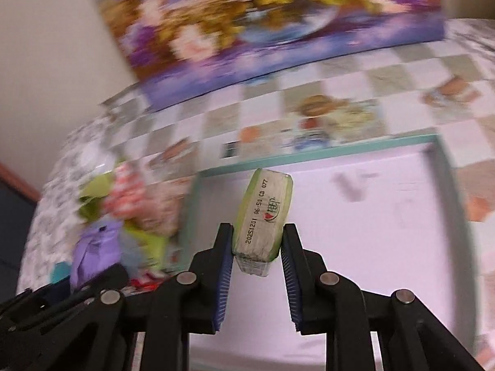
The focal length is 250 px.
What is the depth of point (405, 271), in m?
0.191
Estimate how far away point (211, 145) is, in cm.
37.9
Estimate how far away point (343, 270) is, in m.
0.217
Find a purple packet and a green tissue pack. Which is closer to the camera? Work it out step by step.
Purple packet: at (97, 247), depth ≈ 16.1 cm
Green tissue pack: at (264, 215), depth ≈ 11.5 cm
Compare the depths: 11.5 < 16.1
Closer to the camera: green tissue pack
